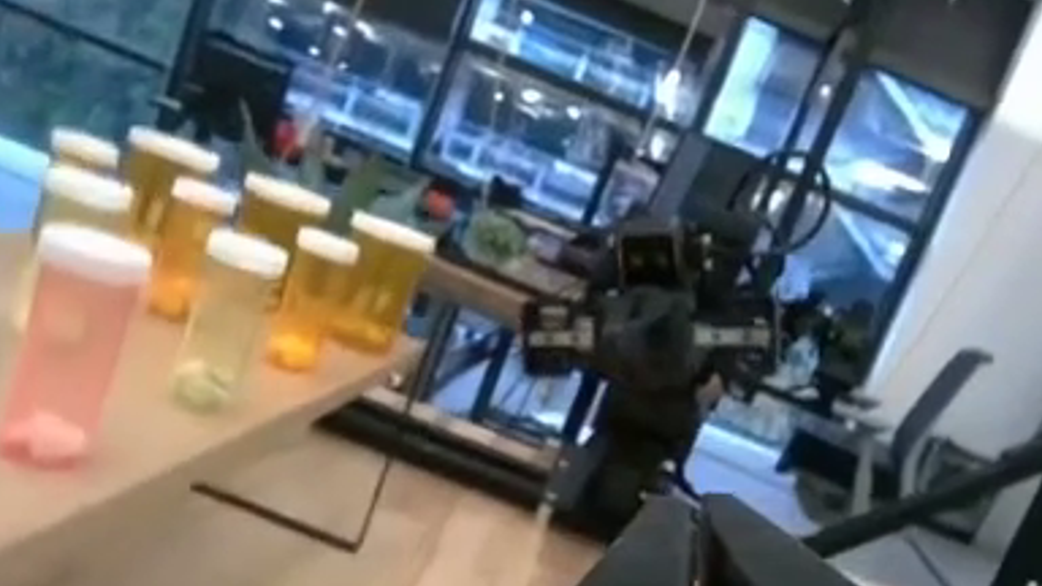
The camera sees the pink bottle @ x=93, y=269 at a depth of 8.8 inches.
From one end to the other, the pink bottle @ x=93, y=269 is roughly 2.6 inches.
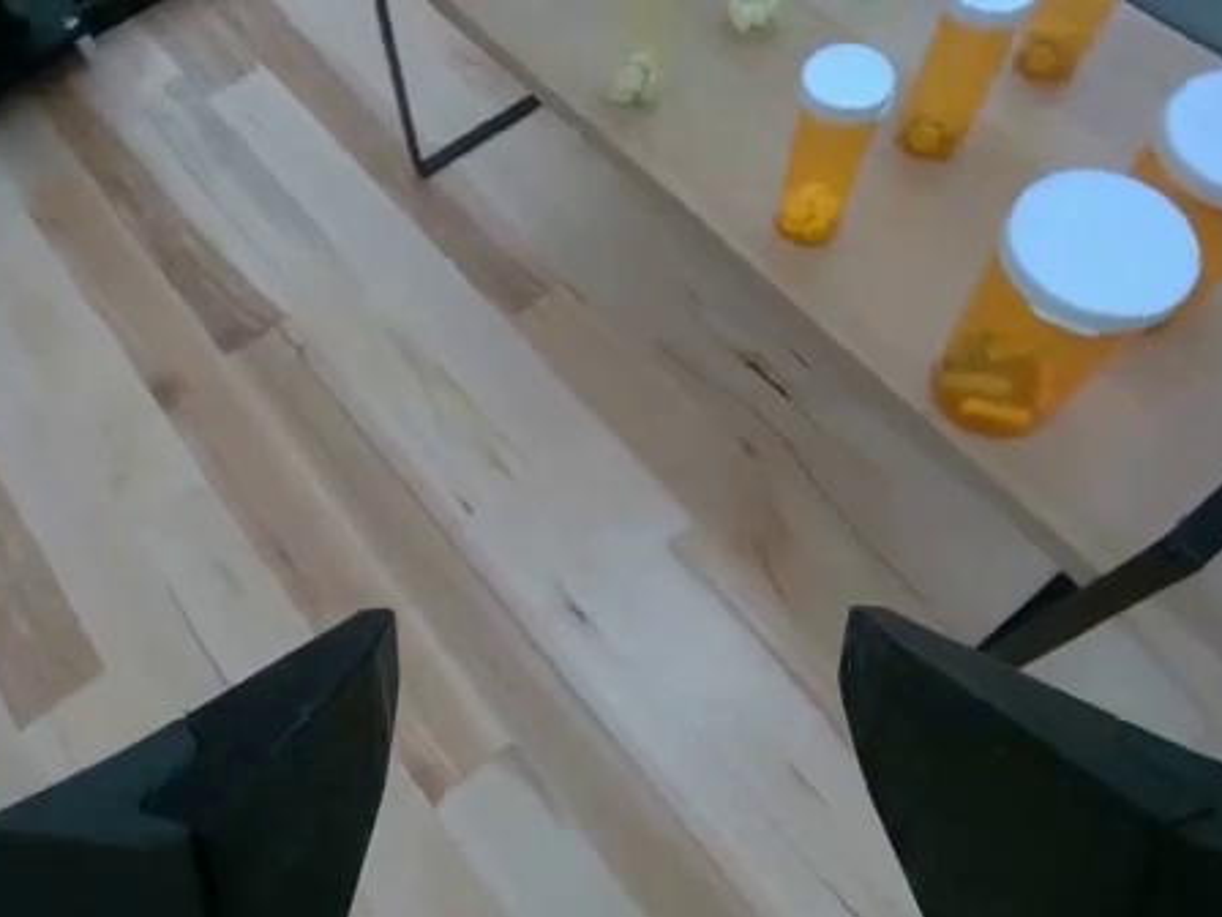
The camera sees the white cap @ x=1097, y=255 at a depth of 8.4 inches.
